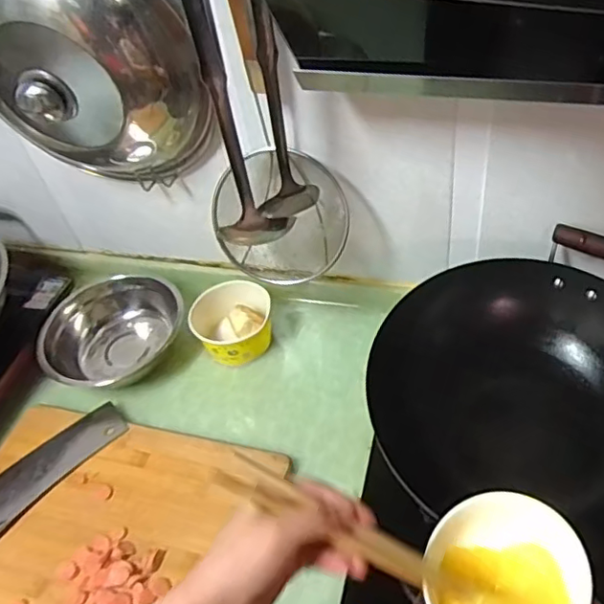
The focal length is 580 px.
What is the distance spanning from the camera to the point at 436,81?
588mm

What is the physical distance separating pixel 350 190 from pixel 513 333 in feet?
0.907

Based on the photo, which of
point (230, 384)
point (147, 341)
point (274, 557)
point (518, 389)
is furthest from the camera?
point (147, 341)

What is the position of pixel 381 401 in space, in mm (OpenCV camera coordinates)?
(89, 105, 634)

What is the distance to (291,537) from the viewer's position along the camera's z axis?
0.375 meters

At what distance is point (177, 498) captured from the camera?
0.734 meters

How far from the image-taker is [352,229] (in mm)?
792

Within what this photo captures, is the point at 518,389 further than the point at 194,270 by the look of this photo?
No

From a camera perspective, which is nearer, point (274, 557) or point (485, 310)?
point (274, 557)

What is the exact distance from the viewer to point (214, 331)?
0.909 m

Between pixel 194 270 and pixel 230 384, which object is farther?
pixel 194 270

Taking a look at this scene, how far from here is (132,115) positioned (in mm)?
723

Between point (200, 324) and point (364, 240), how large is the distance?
0.273m

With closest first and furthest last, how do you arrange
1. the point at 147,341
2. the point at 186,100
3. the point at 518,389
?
the point at 518,389 → the point at 186,100 → the point at 147,341

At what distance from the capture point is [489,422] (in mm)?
621

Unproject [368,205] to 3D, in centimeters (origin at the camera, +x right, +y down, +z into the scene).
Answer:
(9.1, -13.2, 76.0)

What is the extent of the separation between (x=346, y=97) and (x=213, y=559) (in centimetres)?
47.0

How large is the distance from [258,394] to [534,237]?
434mm

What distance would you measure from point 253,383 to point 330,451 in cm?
15.8

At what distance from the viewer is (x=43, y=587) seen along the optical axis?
0.714m

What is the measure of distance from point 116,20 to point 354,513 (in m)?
0.577

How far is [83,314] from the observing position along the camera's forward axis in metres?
0.924

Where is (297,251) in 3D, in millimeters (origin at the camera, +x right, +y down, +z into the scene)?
(-3, -74, 808)
